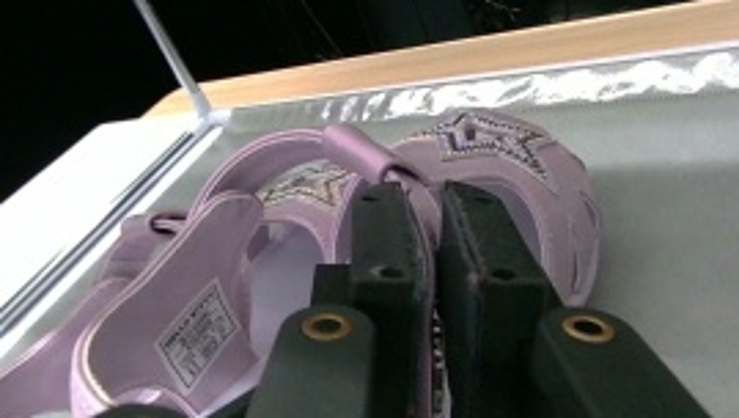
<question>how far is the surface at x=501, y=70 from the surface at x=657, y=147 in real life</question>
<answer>The direct distance between the surface at x=657, y=147 and the surface at x=501, y=70 works out to 0.115 meters.</answer>
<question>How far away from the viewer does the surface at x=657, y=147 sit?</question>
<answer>The surface at x=657, y=147 lies at roughly 0.223 meters from the camera.</answer>
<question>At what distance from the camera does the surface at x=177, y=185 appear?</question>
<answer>In camera coordinates, the surface at x=177, y=185 has a depth of 0.371 meters.</answer>
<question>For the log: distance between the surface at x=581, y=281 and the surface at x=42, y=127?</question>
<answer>The Euclidean distance from the surface at x=581, y=281 to the surface at x=42, y=127 measures 1.125 meters.</answer>
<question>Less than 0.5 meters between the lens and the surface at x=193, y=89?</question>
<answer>yes</answer>
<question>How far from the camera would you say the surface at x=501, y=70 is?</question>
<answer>Looking through the camera, the surface at x=501, y=70 is about 0.319 meters away.</answer>
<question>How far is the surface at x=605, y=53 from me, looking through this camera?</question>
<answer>The range from the camera to the surface at x=605, y=53 is 0.293 meters.</answer>
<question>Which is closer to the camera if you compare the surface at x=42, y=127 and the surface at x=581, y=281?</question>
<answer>Of the surface at x=42, y=127 and the surface at x=581, y=281, the one in front from the camera's view is the surface at x=581, y=281.</answer>
